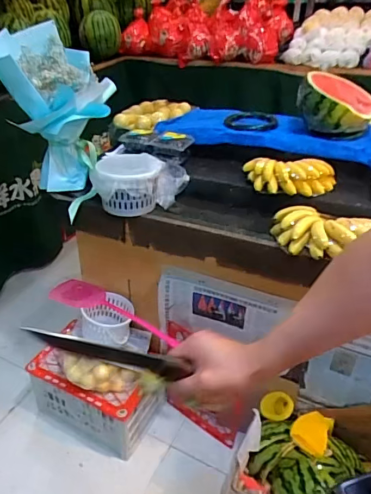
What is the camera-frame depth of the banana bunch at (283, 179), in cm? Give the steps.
Edge pixels: (242, 171), (334, 172)
Actual size parallel to the image plane ≈ 23.2 cm
Size in pixels = √((334 - 242)² + (172 - 171)²) = 92 px
Focal length ≈ 430 px
Distance = focal length × actual size / size in pixels = 430 × 23.2 / 92 = 108.4 cm
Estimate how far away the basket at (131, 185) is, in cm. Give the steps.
Edge pixels: (89, 174), (160, 173)
Actual size parallel to the image plane ≈ 19.3 cm
Size in pixels = √((160 - 89)² + (174 - 173)²) = 71 px
Distance = focal length × actual size / size in pixels = 430 × 19.3 / 71 = 116.9 cm
